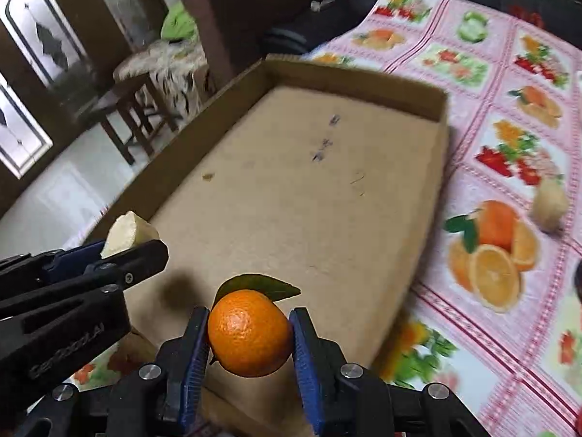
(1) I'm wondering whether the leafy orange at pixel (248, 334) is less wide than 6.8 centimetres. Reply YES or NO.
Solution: YES.
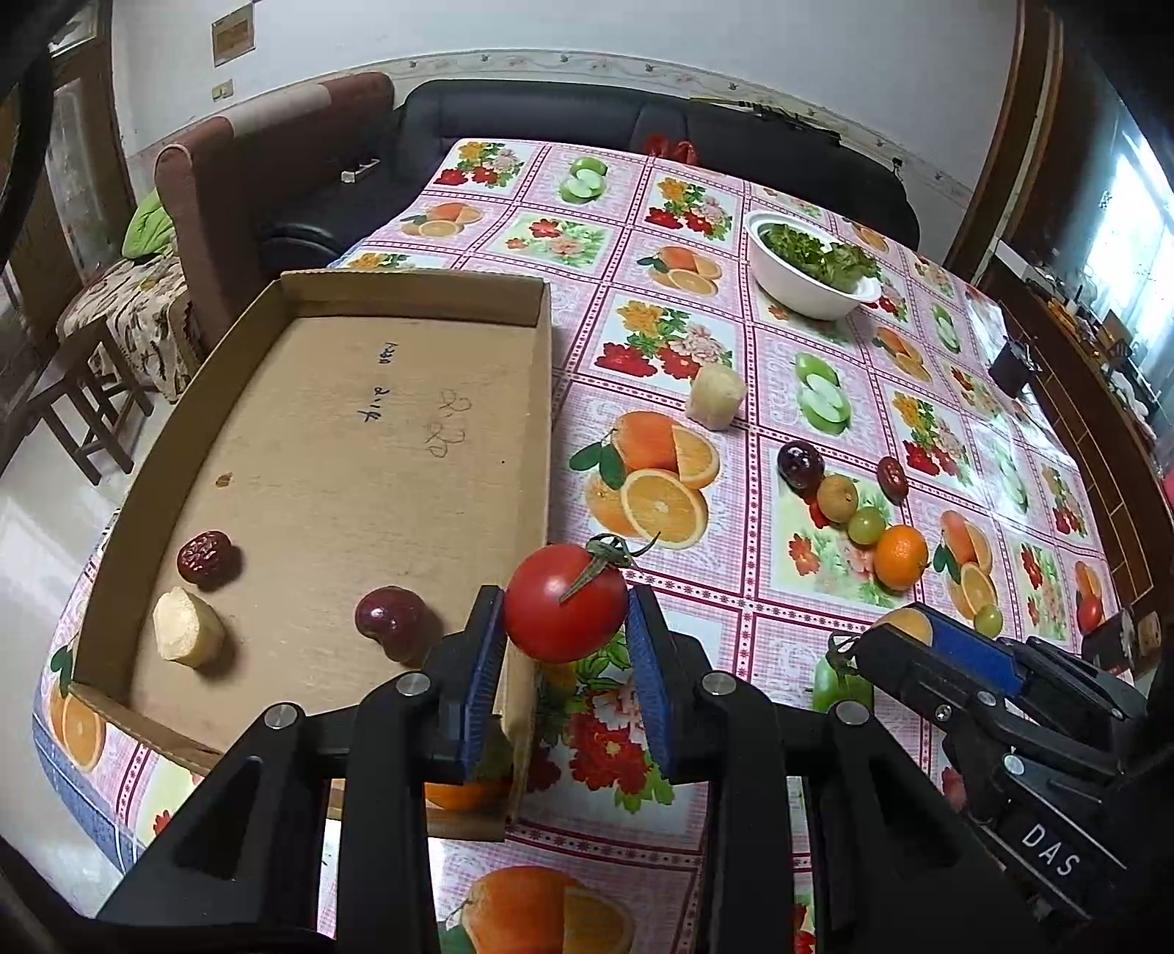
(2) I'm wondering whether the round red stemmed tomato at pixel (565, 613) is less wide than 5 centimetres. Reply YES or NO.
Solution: YES.
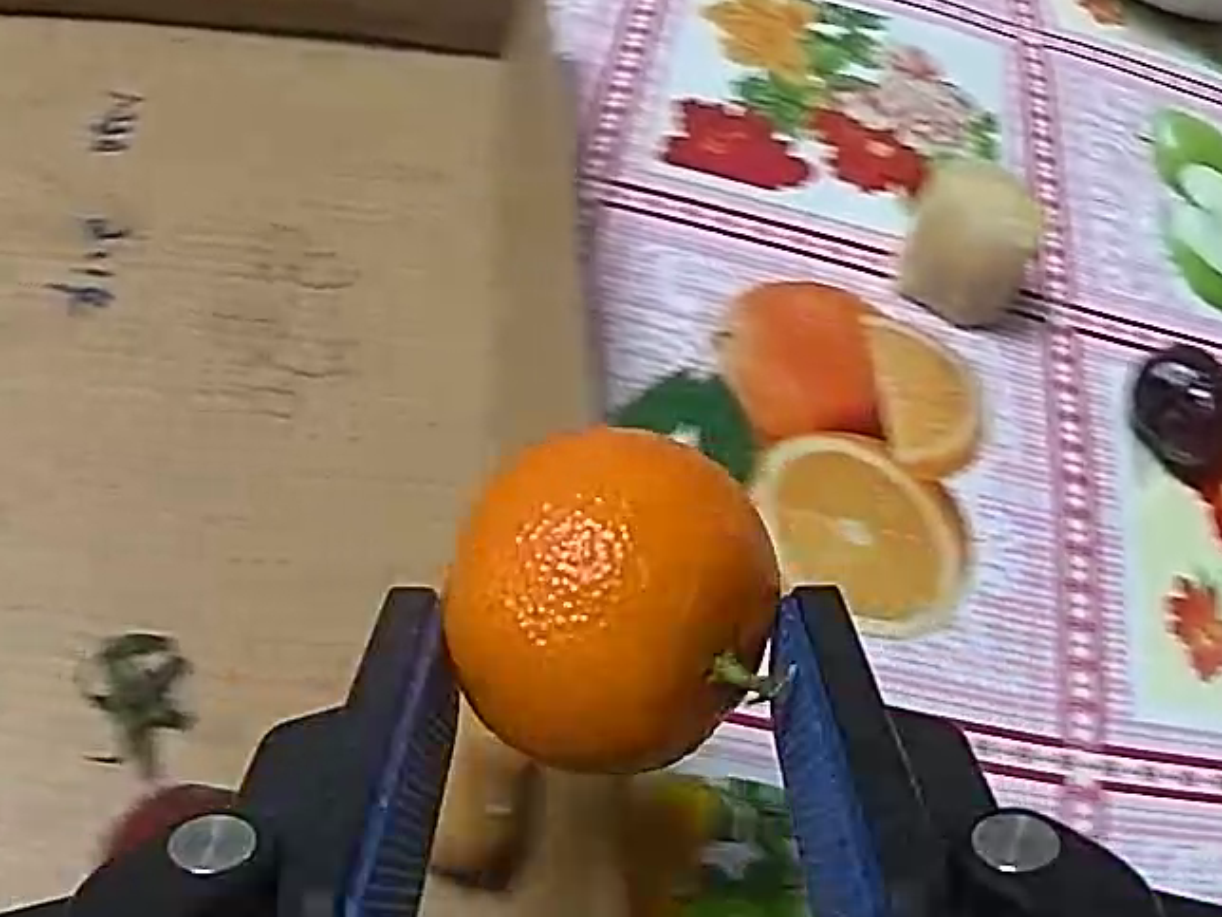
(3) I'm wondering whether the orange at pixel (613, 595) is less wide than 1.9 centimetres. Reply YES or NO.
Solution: NO.
